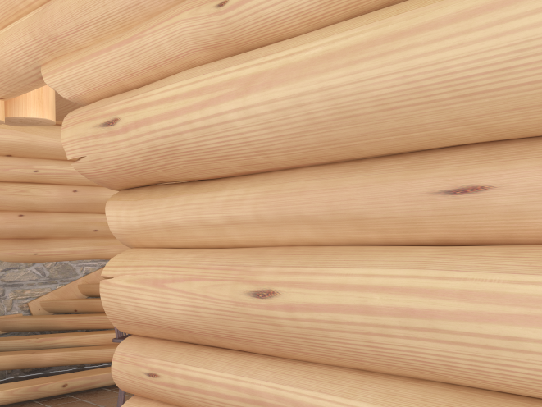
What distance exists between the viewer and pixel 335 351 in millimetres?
2544

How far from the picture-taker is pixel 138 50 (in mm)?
3680

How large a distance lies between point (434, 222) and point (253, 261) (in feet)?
2.85

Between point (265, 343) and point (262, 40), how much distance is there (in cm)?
125

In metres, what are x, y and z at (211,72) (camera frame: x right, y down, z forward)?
(-0.25, -0.56, 3.14)

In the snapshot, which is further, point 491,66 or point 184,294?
point 184,294

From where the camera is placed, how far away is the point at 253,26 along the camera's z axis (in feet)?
9.90

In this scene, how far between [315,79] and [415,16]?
1.42 feet

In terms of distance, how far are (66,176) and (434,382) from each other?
802 cm

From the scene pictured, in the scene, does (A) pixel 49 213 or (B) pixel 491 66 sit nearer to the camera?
(B) pixel 491 66

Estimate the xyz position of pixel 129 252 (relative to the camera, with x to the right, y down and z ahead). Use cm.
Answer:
(-74, 26, 385)

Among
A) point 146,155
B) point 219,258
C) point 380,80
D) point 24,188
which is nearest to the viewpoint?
point 380,80

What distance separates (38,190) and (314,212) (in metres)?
7.35

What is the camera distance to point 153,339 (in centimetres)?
368

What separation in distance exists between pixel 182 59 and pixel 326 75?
119 centimetres

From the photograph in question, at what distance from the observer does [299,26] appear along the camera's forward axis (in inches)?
113

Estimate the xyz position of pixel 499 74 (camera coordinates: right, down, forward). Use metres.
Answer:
(0.63, -0.36, 2.00)

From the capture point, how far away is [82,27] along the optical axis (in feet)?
13.7

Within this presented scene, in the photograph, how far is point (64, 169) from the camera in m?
9.60

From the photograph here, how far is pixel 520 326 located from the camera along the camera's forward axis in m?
1.92

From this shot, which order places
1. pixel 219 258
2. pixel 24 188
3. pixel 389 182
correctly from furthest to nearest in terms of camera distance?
pixel 24 188
pixel 219 258
pixel 389 182

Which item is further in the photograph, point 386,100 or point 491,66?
point 386,100

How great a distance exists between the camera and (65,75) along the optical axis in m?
4.32
